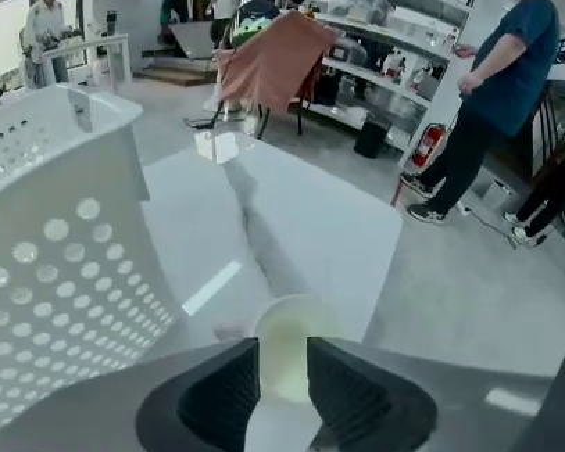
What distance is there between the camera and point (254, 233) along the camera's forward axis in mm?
323

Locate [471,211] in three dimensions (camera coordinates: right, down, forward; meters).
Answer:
(1.622, -0.140, 1.450)

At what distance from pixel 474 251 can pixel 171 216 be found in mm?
1694

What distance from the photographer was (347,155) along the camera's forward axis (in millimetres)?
1616

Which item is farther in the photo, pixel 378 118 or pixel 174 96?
pixel 174 96

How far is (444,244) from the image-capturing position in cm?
110.8

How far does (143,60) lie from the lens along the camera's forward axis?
3.08 m

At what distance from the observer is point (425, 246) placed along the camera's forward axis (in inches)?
41.95

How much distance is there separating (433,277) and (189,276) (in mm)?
1132

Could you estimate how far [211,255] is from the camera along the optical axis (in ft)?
0.93

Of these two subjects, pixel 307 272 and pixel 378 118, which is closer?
pixel 307 272

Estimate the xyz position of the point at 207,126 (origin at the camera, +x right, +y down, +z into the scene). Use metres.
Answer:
(-0.601, -0.804, 1.558)

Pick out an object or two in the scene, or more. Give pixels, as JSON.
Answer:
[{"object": "cup", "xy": [285, 329]}]

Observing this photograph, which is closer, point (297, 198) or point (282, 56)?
point (297, 198)

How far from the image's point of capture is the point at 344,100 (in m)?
2.13

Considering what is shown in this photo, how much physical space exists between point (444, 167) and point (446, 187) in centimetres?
22.4

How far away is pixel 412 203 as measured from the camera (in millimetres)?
1339

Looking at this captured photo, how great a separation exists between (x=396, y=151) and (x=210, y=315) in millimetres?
2304
